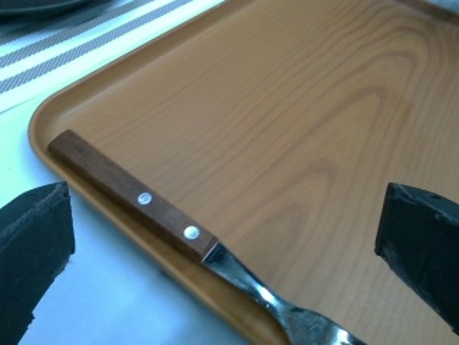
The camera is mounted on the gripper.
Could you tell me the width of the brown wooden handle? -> The brown wooden handle is approximately 0.5 inches in width.
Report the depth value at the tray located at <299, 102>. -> Along the camera's viewing axis, the tray located at <299, 102> is 8.5 inches out.
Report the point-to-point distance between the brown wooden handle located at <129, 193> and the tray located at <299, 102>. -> The brown wooden handle located at <129, 193> and the tray located at <299, 102> are 5.4 inches apart.
